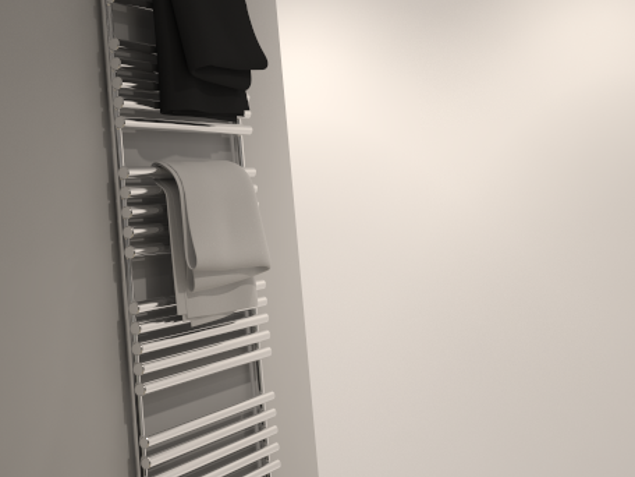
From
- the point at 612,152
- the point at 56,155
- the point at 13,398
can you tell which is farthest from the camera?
the point at 612,152

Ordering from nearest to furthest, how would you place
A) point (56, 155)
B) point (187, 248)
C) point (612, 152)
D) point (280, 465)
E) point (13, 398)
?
point (13, 398), point (56, 155), point (187, 248), point (280, 465), point (612, 152)

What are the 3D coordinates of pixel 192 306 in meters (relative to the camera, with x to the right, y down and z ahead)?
(-0.22, 0.12, 2.32)

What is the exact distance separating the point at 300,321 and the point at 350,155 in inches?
57.2

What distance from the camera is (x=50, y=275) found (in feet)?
6.77

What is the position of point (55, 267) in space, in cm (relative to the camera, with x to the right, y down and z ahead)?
(-42, 4, 208)

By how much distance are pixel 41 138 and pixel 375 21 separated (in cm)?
227

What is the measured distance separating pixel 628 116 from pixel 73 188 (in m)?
2.20

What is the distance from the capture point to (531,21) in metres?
3.93

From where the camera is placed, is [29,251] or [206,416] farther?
[206,416]

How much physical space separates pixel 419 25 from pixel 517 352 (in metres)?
1.12

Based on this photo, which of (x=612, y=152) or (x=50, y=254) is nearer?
(x=50, y=254)

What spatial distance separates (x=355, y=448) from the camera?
4.27m

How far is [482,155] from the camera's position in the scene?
13.2 ft

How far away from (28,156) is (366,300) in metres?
2.31

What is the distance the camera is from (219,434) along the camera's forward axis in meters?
2.42

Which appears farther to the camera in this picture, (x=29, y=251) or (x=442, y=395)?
(x=442, y=395)

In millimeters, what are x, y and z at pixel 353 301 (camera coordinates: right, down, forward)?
(123, 212, 4251)

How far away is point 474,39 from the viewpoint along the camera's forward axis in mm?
4020

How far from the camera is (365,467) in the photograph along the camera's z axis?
14.0 ft

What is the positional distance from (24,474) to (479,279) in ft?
7.55

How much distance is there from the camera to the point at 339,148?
4.25 meters

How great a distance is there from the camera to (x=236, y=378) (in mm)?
2582
